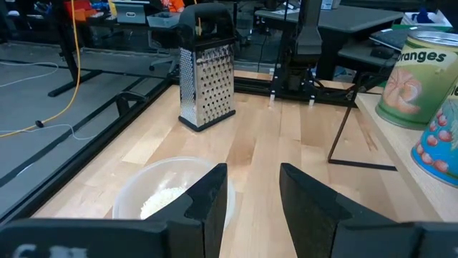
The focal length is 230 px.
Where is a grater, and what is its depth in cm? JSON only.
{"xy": [205, 50], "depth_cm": 44.3}
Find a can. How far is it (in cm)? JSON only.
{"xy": [424, 76], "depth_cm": 25.0}
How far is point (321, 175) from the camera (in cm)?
41.3
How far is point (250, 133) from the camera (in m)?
0.515
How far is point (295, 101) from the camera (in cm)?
64.9
